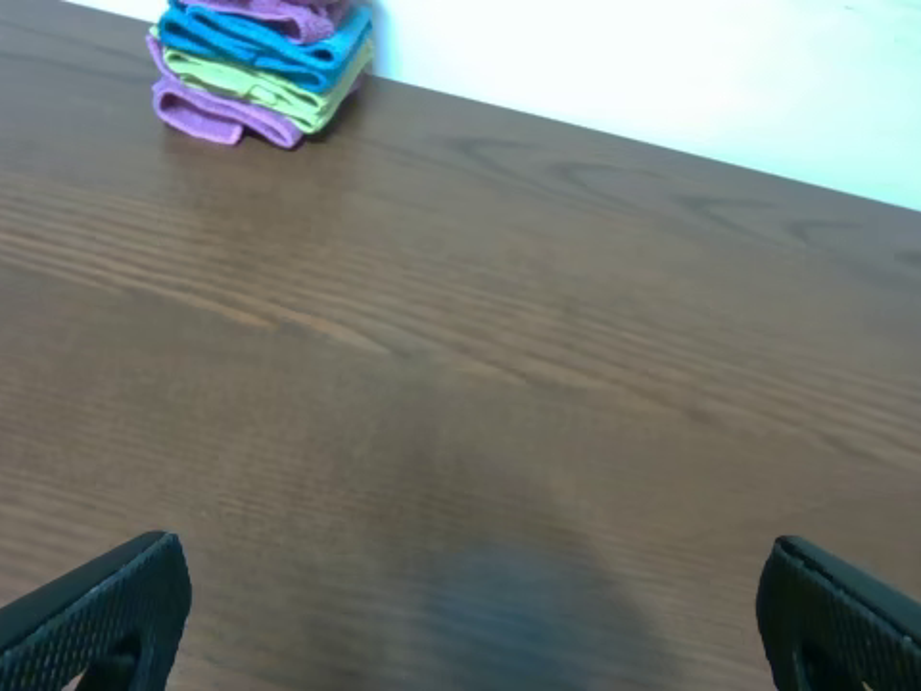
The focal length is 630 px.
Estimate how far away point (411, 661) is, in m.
0.221
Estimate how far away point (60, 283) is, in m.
0.317
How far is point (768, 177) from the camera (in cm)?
58.7
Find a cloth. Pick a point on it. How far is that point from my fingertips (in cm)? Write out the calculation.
Where the fingertips would meet: at (461, 567), depth ≈ 9.5 cm
Cloth: at (202, 114), depth ≈ 43.8 cm
Forward = object depth - fingertip depth = 43.8 - 9.5 = 34.3 cm
Right of the fingertips ≈ -18.7 cm
Down from the fingertips ≈ -19.8 cm
Straight-line distance = √(forward² + right² + down²) = √(34.3² + (-18.7)² + (-19.8)²) = 43.8 cm
